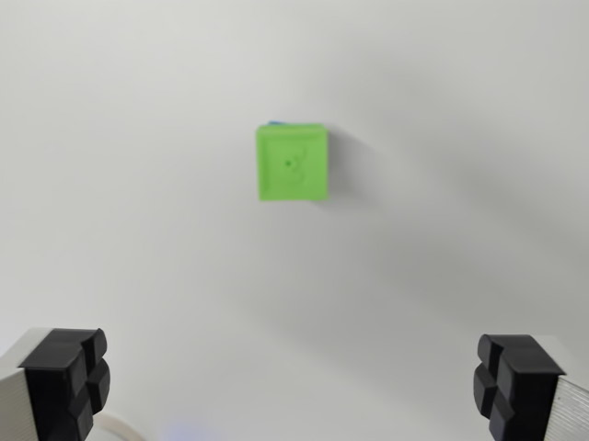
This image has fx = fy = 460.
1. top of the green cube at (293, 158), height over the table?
The top of the green cube at (293, 158) is 0.102 m above the table.
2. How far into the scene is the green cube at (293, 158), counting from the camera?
The distance from the camera to the green cube at (293, 158) is 0.363 m.
